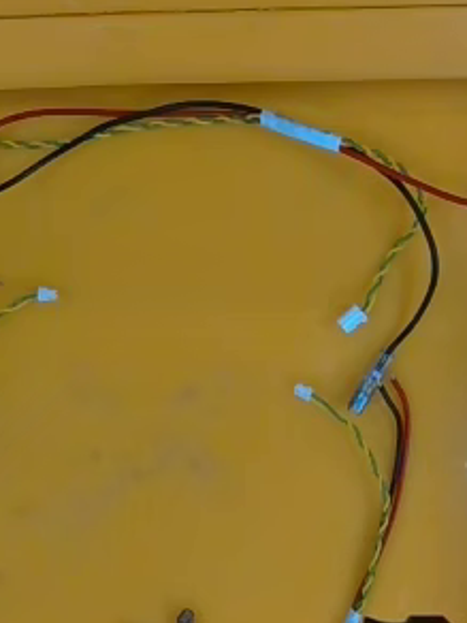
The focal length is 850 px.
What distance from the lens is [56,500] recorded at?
11.78 inches

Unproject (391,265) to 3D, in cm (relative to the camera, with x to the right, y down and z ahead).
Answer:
(4.9, -1.5, 26.7)

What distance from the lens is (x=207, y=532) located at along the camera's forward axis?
1.013 feet

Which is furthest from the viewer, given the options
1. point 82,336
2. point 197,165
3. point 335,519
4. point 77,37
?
point 335,519

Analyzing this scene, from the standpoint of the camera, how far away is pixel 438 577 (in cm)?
32.3

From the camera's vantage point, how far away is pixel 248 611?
325 millimetres

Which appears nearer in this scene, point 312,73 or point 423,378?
point 312,73

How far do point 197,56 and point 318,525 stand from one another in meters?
0.191

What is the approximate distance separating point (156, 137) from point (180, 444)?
0.107 meters

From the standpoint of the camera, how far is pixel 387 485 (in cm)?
30.4

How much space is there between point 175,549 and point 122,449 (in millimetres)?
46

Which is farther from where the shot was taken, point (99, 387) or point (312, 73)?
point (99, 387)

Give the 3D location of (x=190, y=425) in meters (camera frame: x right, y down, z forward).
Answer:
(-0.015, 0.038, 0.289)

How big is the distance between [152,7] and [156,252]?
0.101 metres

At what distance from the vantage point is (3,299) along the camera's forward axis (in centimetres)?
26.5

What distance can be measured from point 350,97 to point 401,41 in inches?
2.67

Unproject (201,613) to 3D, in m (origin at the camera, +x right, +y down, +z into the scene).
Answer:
(-0.013, 0.112, 0.325)

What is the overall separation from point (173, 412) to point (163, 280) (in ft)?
0.159

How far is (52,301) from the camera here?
0.266m

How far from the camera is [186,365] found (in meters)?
0.279

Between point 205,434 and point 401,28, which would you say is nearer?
point 401,28

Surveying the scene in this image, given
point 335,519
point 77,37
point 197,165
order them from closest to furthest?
point 77,37, point 197,165, point 335,519

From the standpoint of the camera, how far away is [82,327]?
271 mm
